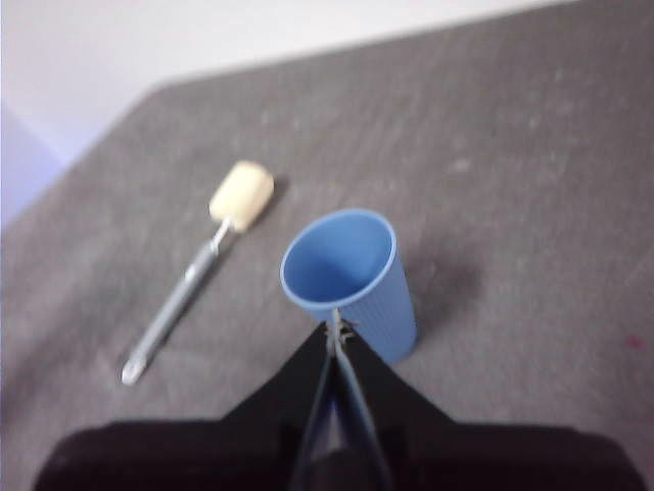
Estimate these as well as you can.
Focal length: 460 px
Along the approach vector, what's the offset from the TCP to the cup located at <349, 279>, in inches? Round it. 9 in
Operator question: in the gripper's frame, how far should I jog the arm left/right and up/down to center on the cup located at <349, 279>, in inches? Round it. right 1 in, down 4 in
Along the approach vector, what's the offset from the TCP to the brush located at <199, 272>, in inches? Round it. 14 in
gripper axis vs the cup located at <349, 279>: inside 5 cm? no
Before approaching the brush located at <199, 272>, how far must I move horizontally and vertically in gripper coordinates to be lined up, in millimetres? left 149 mm, down 142 mm
